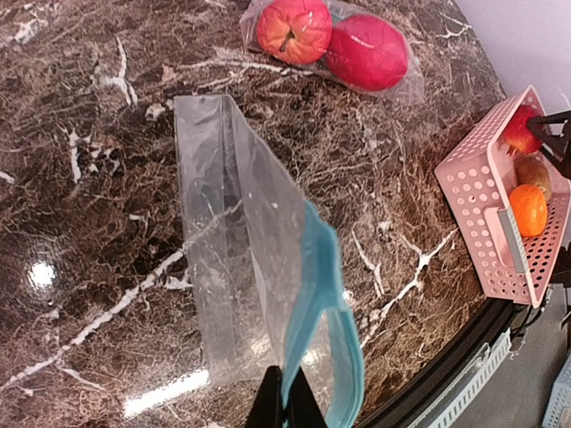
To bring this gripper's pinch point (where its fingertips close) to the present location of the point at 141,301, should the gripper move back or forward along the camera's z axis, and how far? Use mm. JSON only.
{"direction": "forward", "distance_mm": 102}

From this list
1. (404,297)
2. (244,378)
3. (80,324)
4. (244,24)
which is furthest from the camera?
(404,297)

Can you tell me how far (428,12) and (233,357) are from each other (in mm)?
550

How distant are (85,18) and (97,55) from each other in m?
0.05

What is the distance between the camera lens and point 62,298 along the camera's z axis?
0.17m

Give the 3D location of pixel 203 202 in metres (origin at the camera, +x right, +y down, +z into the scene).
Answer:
(-0.053, -0.009, 0.217)

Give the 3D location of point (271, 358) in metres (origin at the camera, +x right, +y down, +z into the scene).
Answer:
(-0.005, 0.112, 0.221)

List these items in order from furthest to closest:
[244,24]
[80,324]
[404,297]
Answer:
[404,297], [244,24], [80,324]

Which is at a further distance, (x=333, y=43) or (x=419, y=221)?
(x=419, y=221)

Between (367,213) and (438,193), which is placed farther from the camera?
(438,193)

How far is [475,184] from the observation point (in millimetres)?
269

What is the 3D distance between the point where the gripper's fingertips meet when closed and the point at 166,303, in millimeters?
135

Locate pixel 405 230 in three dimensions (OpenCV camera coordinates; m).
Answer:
(0.128, 0.015, 0.290)

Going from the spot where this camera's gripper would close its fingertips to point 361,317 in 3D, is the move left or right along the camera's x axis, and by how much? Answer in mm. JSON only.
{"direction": "right", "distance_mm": 73}

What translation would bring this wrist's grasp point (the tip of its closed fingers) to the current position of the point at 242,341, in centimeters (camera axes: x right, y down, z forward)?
(-2.9, 4.0, 12.2)

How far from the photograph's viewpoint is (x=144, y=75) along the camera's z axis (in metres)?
0.21

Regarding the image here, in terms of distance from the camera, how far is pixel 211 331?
0.21 meters

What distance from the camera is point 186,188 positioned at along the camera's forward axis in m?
0.21

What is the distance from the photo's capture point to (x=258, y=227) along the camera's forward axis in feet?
0.75

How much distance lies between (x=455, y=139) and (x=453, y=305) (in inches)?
8.28

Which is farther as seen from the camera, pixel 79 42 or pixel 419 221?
pixel 419 221

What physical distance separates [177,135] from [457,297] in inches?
13.48

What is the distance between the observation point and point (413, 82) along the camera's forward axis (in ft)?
0.99

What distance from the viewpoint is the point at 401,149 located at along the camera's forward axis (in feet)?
0.99

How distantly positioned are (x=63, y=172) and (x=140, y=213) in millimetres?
68

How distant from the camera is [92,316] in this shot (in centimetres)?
17.9

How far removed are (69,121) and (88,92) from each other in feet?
0.09
